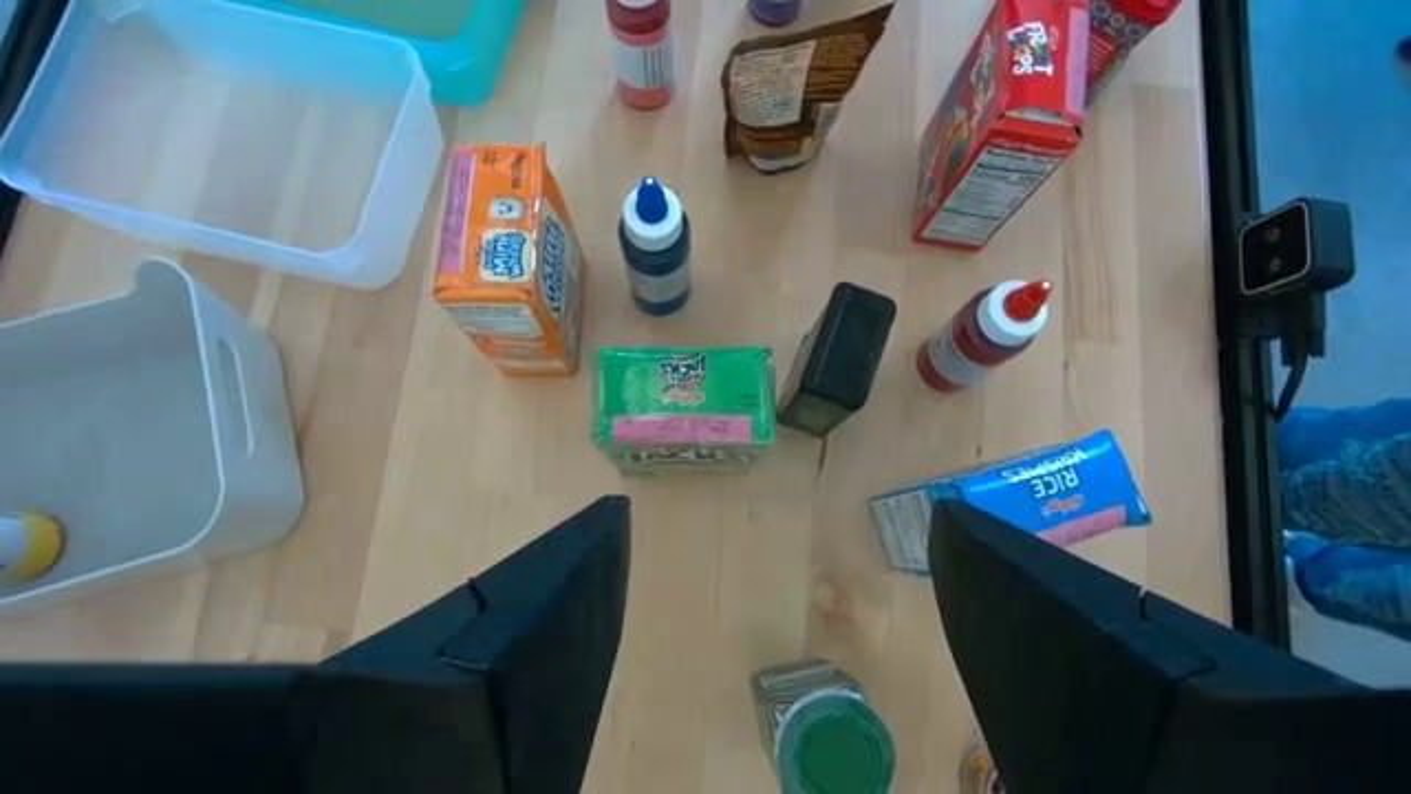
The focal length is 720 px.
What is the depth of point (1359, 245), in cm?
135.0
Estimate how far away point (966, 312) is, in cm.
34.3
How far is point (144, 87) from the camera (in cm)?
43.0
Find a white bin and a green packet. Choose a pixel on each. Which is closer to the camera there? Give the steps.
White bin: at (148, 453), depth ~ 38.3 cm
Green packet: at (684, 398), depth ~ 27.5 cm
Comparison: 27.5 < 38.3
Closer to the camera: green packet
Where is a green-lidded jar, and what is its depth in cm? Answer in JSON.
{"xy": [825, 731], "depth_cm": 26.7}
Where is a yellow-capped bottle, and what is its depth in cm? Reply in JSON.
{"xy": [31, 530], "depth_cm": 35.3}
